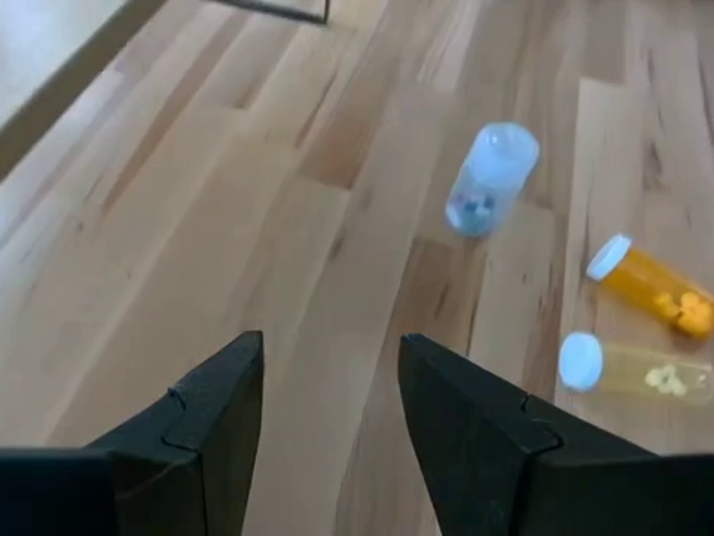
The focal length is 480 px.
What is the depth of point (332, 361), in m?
0.248
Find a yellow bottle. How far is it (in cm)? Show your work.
Pixel: (628, 273)
Edge pixels: (645, 309), (671, 271)
Size in pixels = sqrt((671 - 645)^2 + (309 - 271)^2) = 46 px
Actual size: about 2.4 cm
Depth = focal length * actual size / size in pixels = 480 * 2.4 / 46 = 25.0 cm
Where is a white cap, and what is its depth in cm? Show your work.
Pixel: (582, 355)
Edge pixels: (581, 332), (581, 390)
Size in pixels = 390 - 332 = 58 px
Actual size: about 2.8 cm
Depth = focal length * actual size / size in pixels = 480 * 2.8 / 58 = 23.2 cm
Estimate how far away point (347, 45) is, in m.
0.382
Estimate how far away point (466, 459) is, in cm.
7.4
